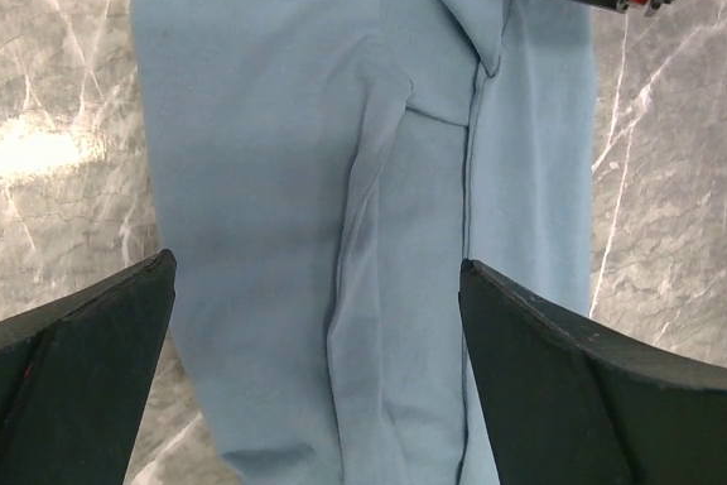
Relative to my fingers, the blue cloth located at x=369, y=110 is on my right.
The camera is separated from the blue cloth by 0.258 m.
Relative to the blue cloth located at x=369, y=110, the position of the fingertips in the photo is lower.
